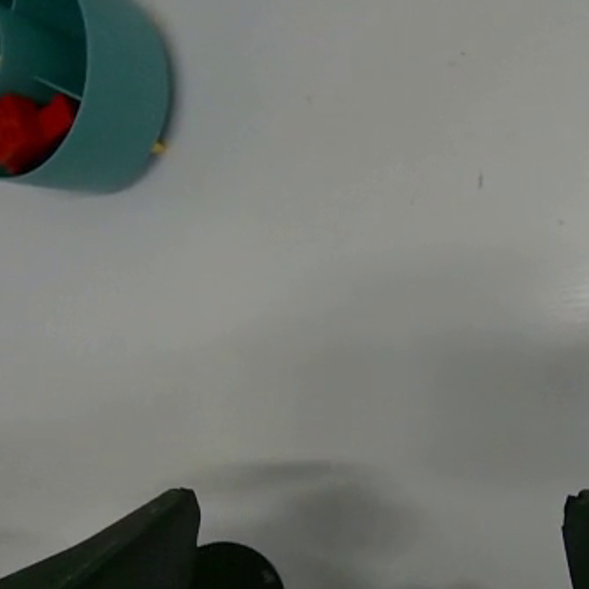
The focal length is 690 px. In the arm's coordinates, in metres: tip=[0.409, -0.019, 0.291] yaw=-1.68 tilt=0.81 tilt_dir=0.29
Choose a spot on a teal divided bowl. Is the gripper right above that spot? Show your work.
Teal divided bowl: at (30, 32)
Where the gripper would land: (570, 378)
Gap right in the image ≈ -0.317 m
Gap up in the image ≈ 0.216 m
Image right, in the arm's axes = (cos(yaw), sin(yaw)) = (cos(-1.68), sin(-1.68)) = (-0.109, -0.994)
Image up, in the arm's axes = (-sin(yaw), cos(yaw)) = (0.994, -0.109)
Move = gap right × image right + gap up × image up = -0.317 × (-0.109, -0.994) + 0.216 × (0.994, -0.109) = (0.249, 0.292) m
Goal = tip + move = (0.409, -0.019) + (0.249, 0.292) = (0.658, 0.273) m
Length of the move = √(0.249² + 0.292²) = 0.384 m
Lined up (within 0.02 m)? 0.384 ≥ 0.02, so no
